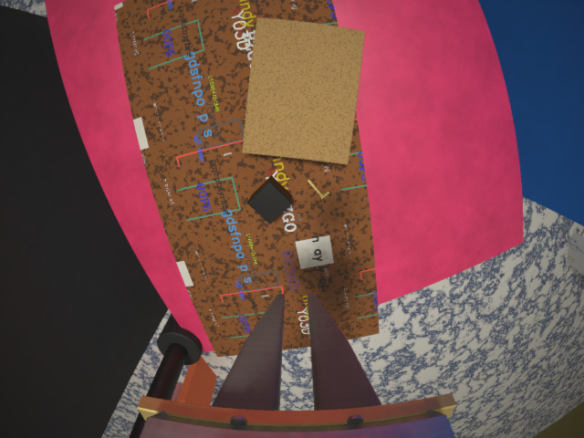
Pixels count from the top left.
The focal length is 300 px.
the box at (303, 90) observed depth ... 340 millimeters.
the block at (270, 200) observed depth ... 377 millimeters.
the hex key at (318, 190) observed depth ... 410 millimeters.
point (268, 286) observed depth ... 469 millimeters.
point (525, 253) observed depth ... 1292 millimeters.
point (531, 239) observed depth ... 1265 millimeters.
